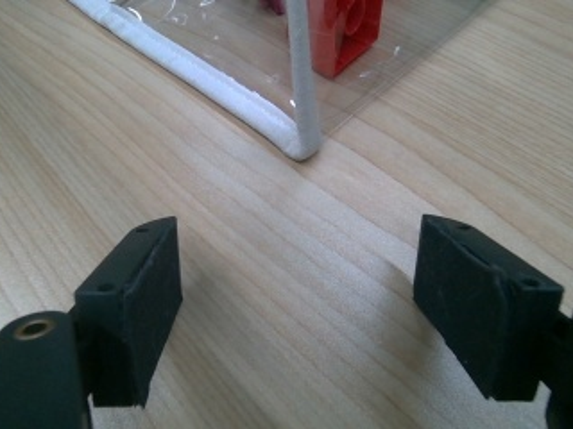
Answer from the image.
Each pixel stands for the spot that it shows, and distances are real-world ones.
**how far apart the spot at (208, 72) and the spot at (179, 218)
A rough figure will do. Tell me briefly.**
approx 6 centimeters

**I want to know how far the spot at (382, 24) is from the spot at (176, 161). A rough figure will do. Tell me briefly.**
About 11 centimeters, straight-line.

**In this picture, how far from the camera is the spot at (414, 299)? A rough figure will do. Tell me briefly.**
Depth: 11 centimeters.

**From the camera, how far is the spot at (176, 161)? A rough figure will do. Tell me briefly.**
Estimated at 13 centimeters.

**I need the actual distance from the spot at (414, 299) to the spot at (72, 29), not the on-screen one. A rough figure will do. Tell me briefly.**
It comes to 17 centimeters.

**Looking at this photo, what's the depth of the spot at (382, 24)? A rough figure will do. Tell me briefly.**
Somewhere near 17 centimeters.

